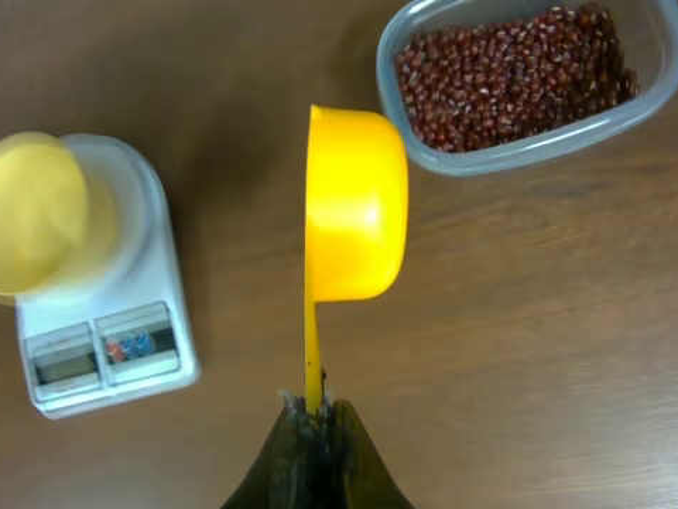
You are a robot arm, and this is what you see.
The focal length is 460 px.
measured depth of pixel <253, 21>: 40.1 cm.
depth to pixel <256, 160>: 37.8 cm.
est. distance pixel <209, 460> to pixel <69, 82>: 38.0 cm.
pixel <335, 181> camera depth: 11.1 cm.
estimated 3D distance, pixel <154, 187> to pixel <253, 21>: 17.1 cm.
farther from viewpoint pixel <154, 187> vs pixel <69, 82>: Pixel <69, 82>.
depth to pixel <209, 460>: 34.9 cm.
